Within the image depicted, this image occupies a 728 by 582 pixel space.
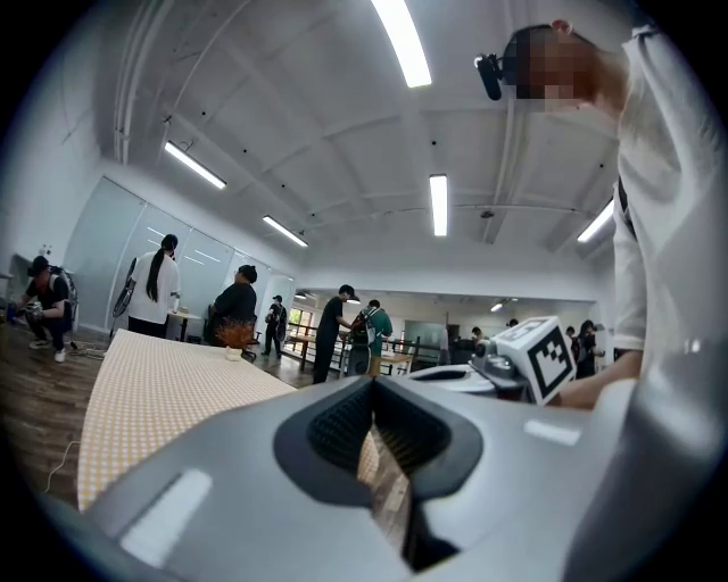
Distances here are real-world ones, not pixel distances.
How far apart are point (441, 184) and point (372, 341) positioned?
2223mm

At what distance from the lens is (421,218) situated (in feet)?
11.99

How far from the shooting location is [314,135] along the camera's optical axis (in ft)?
6.76

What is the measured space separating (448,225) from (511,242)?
5.058 ft

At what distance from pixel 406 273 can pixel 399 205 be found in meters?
1.55

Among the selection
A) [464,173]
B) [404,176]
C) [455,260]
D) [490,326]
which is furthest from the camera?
[490,326]

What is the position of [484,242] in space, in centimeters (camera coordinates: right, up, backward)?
(267.4, 106.8, -345.1)

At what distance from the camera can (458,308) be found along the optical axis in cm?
551.8

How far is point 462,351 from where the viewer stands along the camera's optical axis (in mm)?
2535

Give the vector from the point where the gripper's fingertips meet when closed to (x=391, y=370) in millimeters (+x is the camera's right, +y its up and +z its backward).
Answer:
(507, -1689, -3351)

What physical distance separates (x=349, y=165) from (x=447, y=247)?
2.75m

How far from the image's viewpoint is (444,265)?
3.71 meters

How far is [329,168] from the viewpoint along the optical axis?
8.775ft

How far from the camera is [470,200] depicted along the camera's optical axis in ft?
9.11

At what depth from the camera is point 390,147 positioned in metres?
2.19

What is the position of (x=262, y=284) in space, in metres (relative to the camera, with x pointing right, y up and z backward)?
(-2.791, 0.111, -4.126)

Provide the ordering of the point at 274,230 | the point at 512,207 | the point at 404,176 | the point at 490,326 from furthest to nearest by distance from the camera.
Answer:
1. the point at 490,326
2. the point at 274,230
3. the point at 404,176
4. the point at 512,207

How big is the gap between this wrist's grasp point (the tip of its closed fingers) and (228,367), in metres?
1.07

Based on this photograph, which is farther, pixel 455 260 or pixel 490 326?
pixel 490 326

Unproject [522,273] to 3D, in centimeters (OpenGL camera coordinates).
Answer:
(336.4, 33.9, -298.3)

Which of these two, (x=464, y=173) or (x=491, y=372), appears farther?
(x=464, y=173)

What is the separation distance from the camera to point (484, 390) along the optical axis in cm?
14.4

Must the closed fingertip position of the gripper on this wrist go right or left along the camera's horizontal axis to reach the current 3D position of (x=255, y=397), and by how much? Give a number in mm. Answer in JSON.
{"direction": "left", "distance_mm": 464}

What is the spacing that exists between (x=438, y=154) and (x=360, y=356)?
3239mm

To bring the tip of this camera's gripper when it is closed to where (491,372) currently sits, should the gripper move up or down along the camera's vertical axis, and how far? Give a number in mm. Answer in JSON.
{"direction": "down", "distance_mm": 44}

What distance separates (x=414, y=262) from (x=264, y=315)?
4180 millimetres
